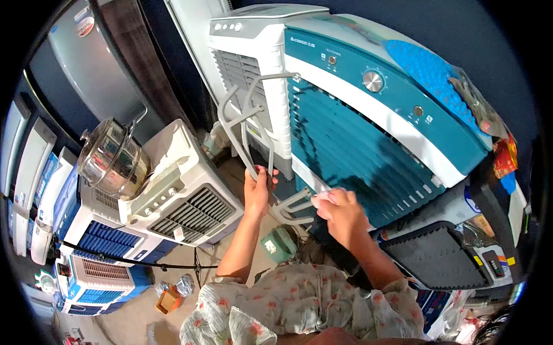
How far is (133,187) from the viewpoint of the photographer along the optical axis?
0.542 meters

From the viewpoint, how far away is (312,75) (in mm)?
416

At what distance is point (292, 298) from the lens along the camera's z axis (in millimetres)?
243

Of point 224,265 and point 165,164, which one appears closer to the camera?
point 224,265

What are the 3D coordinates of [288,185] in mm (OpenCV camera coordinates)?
(117, 43, 1462)

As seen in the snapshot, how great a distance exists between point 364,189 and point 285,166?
76.5 cm

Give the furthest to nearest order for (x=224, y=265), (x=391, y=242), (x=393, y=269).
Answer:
(x=391, y=242) > (x=224, y=265) > (x=393, y=269)

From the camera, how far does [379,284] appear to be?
28.8cm

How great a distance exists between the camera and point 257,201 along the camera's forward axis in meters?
0.366

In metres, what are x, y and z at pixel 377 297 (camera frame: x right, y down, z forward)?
(0.163, 0.186, 0.198)

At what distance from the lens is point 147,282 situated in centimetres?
121.6

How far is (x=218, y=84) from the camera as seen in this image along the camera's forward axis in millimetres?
1013

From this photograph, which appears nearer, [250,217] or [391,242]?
[250,217]

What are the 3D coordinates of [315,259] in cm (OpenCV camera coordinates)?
(33.6, 64.1, 130.3)

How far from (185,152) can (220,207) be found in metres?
0.410

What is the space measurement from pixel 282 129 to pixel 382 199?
0.569 m

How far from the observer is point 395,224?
572mm

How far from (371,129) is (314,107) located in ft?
0.657

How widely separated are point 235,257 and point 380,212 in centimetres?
56.3

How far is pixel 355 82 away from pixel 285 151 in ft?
2.369

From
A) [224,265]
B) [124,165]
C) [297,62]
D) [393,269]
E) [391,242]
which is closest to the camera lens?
[393,269]

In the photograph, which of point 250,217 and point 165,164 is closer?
point 250,217

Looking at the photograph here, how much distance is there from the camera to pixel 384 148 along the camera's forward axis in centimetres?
40.7
